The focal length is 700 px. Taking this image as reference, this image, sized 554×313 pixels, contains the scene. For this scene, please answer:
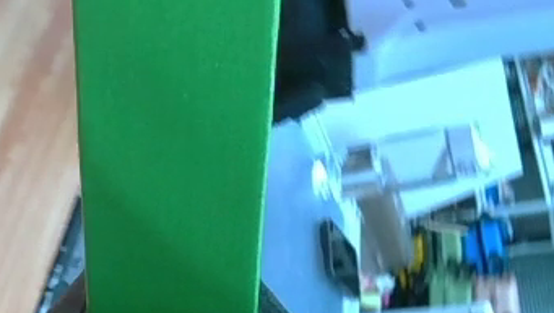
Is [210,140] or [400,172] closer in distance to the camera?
[210,140]

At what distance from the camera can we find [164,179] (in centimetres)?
8.7

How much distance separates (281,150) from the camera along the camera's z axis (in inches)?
31.74

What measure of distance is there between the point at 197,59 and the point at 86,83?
0.52 inches

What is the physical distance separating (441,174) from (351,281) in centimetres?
21.3

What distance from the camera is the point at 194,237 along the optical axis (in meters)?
0.091

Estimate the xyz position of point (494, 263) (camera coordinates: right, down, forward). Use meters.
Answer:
(1.050, 0.531, 3.596)

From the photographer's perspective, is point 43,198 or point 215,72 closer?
point 215,72

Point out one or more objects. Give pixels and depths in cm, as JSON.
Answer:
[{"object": "box", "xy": [174, 112], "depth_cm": 8.4}]

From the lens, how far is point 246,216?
0.298ft

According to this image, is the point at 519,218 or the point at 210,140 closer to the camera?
the point at 210,140

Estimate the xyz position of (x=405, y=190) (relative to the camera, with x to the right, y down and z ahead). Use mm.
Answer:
(186, 52, 1082)

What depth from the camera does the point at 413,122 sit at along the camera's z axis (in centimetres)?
106.1

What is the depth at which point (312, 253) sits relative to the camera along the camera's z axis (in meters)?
0.850

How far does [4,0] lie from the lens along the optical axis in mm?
377

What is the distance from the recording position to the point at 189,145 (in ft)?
0.282

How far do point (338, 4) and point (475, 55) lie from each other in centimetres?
9.2

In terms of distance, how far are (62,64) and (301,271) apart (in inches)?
17.78
